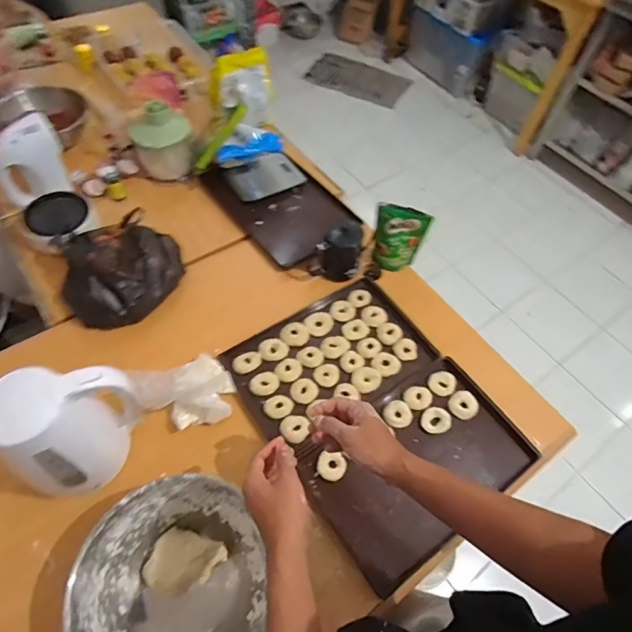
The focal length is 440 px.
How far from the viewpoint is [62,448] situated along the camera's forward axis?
0.585 meters

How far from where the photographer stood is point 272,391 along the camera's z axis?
2.655ft

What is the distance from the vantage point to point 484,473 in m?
0.763

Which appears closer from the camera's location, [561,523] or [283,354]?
[561,523]

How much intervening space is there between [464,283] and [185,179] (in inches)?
49.65

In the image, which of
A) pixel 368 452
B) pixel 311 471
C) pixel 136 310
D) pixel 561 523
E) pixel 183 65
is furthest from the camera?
pixel 183 65

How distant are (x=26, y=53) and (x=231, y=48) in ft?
4.278

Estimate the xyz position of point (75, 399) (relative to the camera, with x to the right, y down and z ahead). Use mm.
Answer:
(-317, 111, 579)

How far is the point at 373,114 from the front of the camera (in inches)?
91.74

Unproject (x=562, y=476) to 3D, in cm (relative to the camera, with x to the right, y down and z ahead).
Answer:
(79.6, 51.8, 141.6)

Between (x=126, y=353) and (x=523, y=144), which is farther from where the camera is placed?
(x=523, y=144)

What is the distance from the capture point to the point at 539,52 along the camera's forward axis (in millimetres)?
2018

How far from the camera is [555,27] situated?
186.7 centimetres

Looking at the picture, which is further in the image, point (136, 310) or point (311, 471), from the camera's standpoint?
point (136, 310)

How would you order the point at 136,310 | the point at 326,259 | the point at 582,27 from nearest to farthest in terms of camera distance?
the point at 136,310, the point at 326,259, the point at 582,27

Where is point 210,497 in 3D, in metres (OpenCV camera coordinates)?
(-0.160, 0.276, 0.667)

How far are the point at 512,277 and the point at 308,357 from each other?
5.073ft

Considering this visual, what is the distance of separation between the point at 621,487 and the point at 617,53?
5.574 feet

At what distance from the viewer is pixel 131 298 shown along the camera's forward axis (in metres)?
0.819

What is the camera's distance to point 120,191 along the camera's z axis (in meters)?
1.007

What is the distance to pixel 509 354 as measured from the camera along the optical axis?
1878mm

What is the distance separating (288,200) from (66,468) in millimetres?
714

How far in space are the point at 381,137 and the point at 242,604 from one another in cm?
224.8
